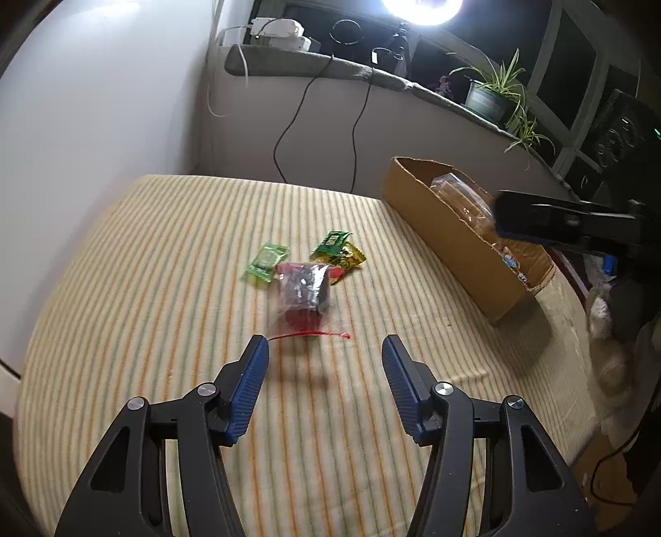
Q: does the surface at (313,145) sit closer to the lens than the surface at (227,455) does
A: Nope.
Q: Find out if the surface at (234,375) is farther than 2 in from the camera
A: Yep.
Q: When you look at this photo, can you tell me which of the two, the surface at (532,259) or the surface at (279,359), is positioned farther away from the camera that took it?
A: The surface at (532,259).
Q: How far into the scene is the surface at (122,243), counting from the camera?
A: Roughly 7.2 in.
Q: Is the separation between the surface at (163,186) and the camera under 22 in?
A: Yep.
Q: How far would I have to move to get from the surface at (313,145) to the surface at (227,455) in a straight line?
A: Roughly 24.0 in.
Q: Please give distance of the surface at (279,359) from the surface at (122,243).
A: Roughly 7.3 in.
